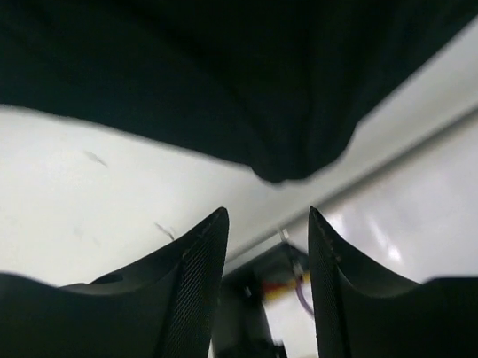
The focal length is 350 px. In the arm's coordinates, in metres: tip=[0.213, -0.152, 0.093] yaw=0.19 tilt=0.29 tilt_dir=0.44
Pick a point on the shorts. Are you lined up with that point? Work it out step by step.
Shorts: pixel (262, 56)
Going straight down, the gripper lands at: (231, 105)
Offset right in the image ≈ 0.019 m
Offset up in the image ≈ 0.029 m
Image right, in the arm's axes = (cos(yaw), sin(yaw)) = (cos(0.19), sin(0.19)) = (0.982, 0.189)
Image up, in the arm's axes = (-sin(yaw), cos(yaw)) = (-0.189, 0.982)
Move = offset right · image right + offset up · image up = 0.019 · (0.982, 0.189) + 0.029 · (-0.189, 0.982) = (0.013, 0.032) m
Target = tip + move = (0.213, -0.152) + (0.013, 0.032) = (0.226, -0.120) m
Distance to move = √(0.013² + 0.032²) = 0.035 m
Lined up (within 0.02 m)? 0.035 ≥ 0.02, so no
